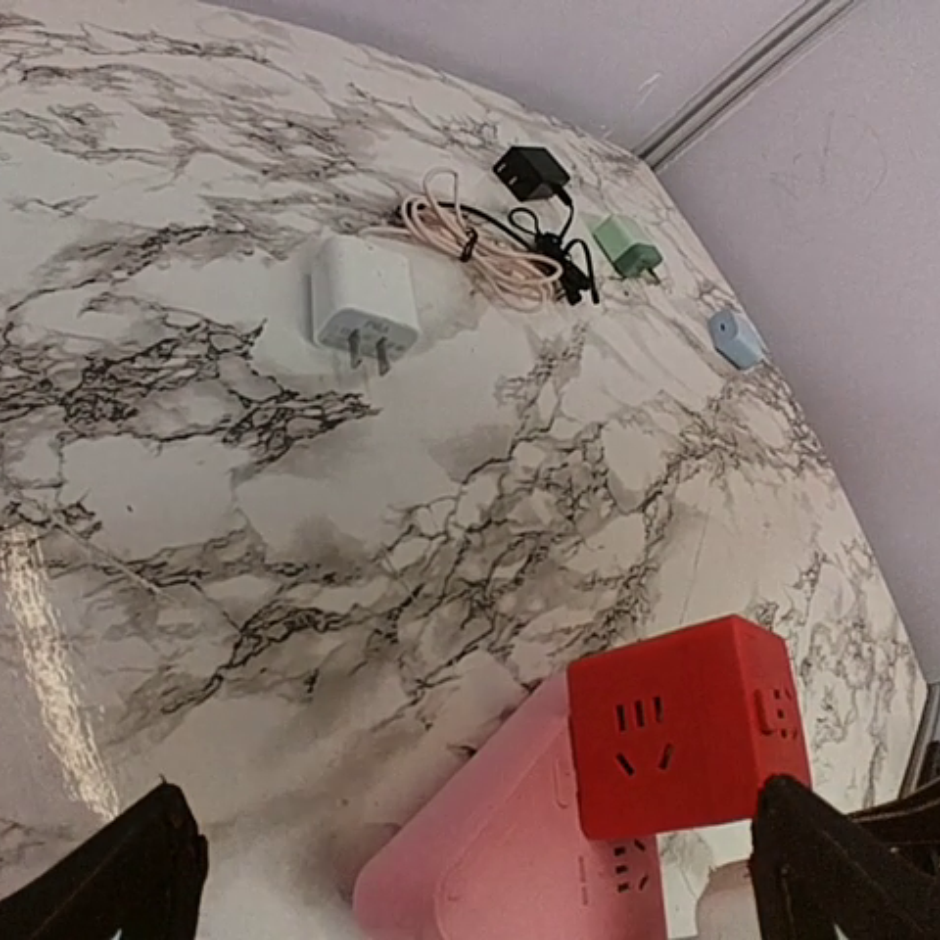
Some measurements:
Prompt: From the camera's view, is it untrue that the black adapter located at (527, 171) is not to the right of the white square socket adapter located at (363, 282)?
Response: yes

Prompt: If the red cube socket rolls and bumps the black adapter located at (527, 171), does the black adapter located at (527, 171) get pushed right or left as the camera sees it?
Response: left

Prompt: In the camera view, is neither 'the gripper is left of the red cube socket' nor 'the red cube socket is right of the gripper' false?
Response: yes

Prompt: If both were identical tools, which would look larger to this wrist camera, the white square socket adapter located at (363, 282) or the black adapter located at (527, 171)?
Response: the white square socket adapter

